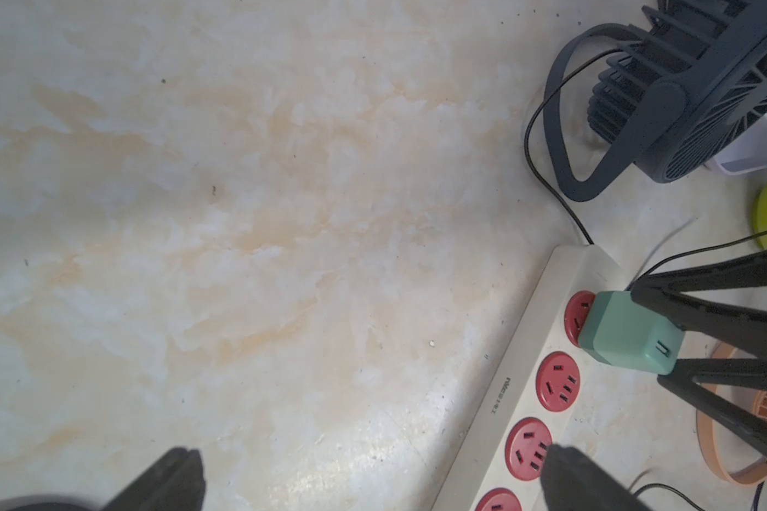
Gripper needs to go left or right to reach the dark blue desk fan seen at (734, 71)? Right
In which lateral direction, left or right, does the mint-green plug block seen at (626, 334) sit relative to the gripper? Right
How far is the cream power strip seen at (500, 414) laterally from where the fingertips are? Right 0.090 m
Can you tell how far the mint-green plug block seen at (626, 334) is from the camera? 0.212 m
How far is the dark blue desk fan seen at (734, 71) in front of your fingers, counting only the direction they point? 0.134 m
remaining end effector advance to the cream power strip seen at (500, 414)? 0.101 m
